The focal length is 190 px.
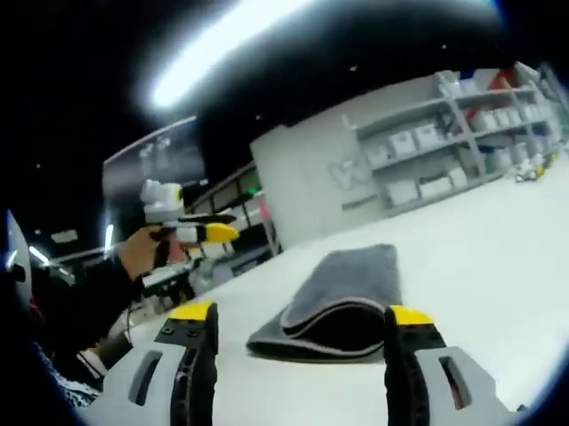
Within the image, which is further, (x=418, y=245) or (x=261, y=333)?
(x=418, y=245)

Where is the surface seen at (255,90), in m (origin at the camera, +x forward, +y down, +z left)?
(2.109, -1.814, 0.572)

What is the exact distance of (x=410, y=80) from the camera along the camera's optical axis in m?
2.100

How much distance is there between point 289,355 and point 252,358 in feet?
0.176

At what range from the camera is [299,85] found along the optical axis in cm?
218.8

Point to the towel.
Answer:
[342,296]

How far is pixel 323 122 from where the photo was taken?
284.0 cm

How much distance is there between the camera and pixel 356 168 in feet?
8.915

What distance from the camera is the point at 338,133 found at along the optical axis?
108.79 inches

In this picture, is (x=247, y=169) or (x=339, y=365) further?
(x=247, y=169)

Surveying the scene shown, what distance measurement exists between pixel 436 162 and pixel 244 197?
12.496 ft

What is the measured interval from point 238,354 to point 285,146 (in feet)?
10.289

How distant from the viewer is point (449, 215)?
52.4 cm

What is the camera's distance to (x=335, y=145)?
2.803 meters

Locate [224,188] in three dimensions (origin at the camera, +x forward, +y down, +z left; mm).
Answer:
(4285, -803, 1751)

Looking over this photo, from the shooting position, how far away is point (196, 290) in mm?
2393

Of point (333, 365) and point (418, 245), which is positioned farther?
point (418, 245)

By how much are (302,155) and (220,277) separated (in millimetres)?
2268
